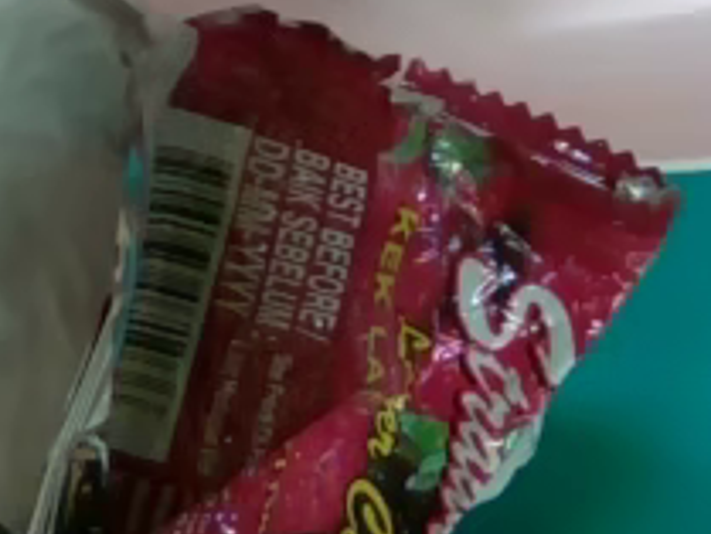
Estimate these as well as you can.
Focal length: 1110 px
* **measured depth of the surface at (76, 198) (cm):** 12
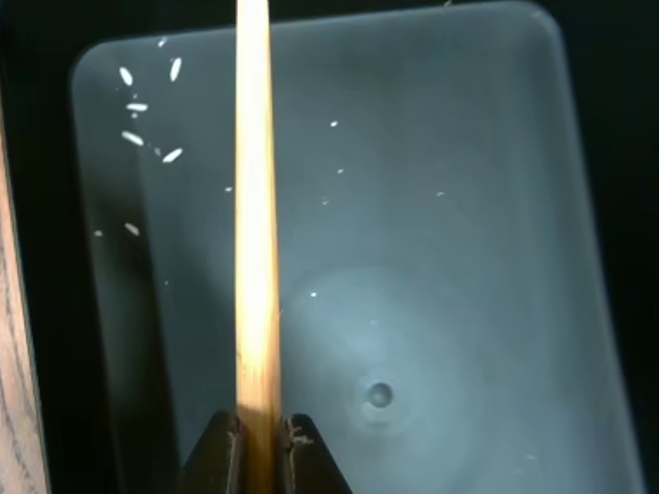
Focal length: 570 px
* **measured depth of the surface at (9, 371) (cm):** 16
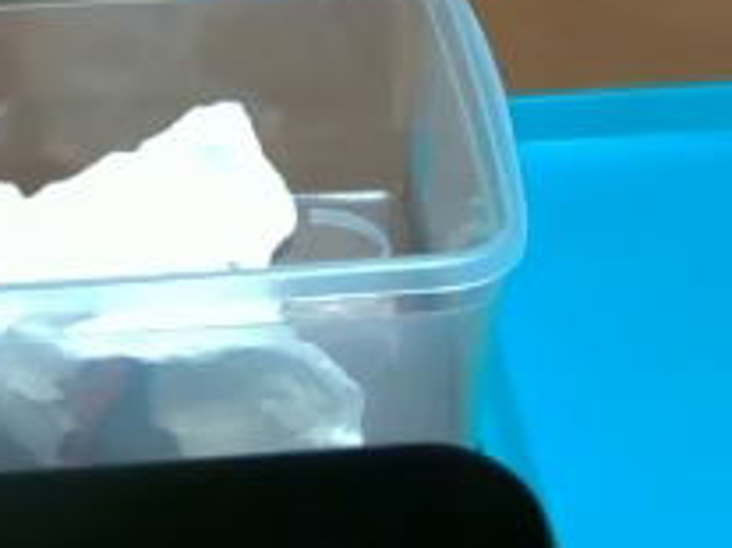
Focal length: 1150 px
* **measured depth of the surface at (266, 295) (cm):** 24
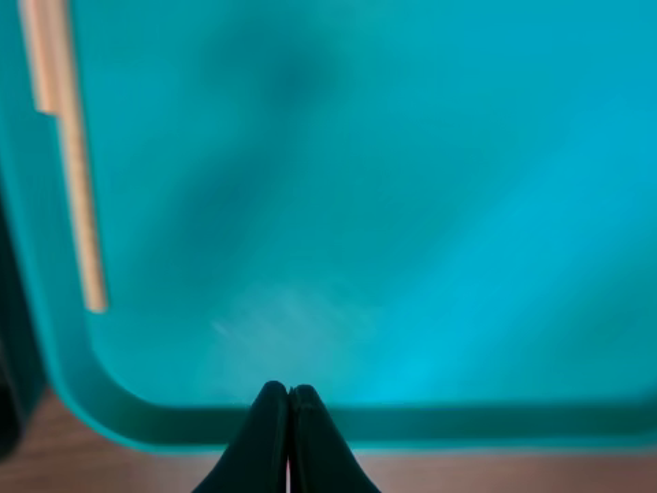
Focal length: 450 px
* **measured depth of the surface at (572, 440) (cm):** 22
